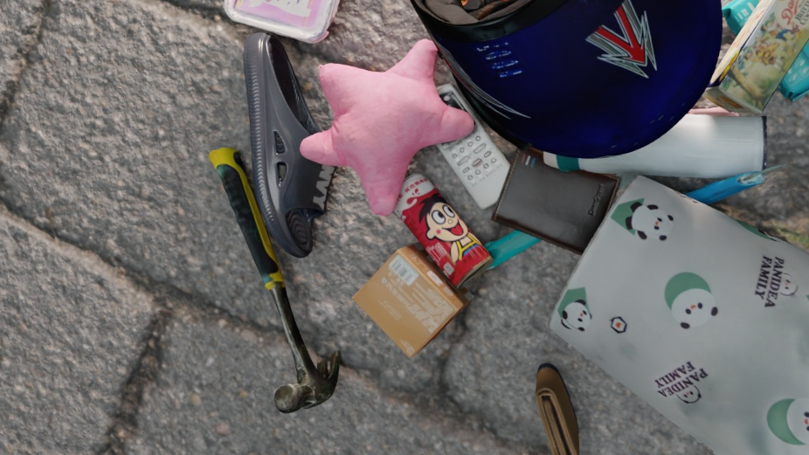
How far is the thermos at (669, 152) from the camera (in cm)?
83.3
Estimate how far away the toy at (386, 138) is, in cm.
89.6
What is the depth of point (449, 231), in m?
0.88
